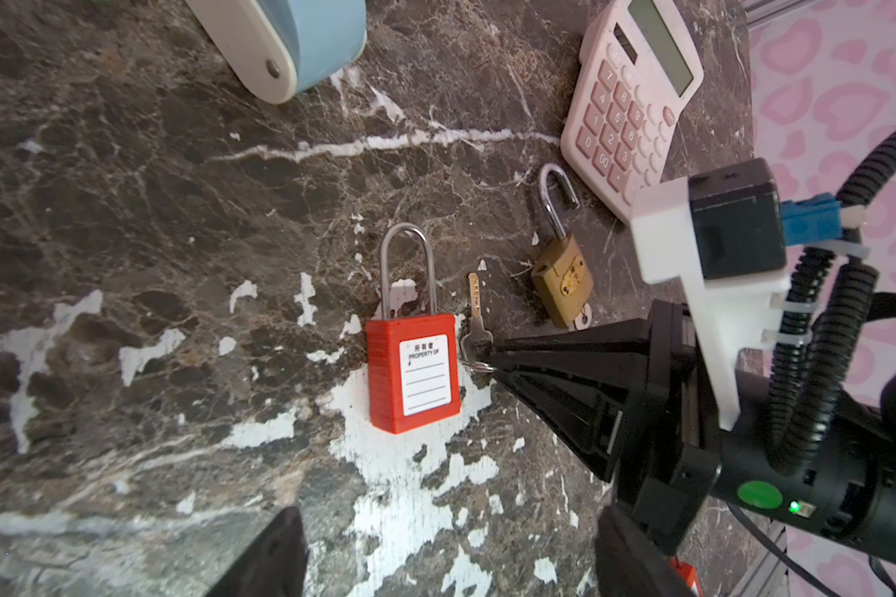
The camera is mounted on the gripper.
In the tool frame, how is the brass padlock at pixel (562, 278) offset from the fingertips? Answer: 76 millimetres right, 27 millimetres down and 178 millimetres forward
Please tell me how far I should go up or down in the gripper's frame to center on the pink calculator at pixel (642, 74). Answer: 77 millimetres up
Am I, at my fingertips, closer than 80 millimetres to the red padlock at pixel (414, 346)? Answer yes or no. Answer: no
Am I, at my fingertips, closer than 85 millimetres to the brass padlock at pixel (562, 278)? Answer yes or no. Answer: no
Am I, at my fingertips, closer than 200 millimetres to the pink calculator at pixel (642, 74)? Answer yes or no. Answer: no
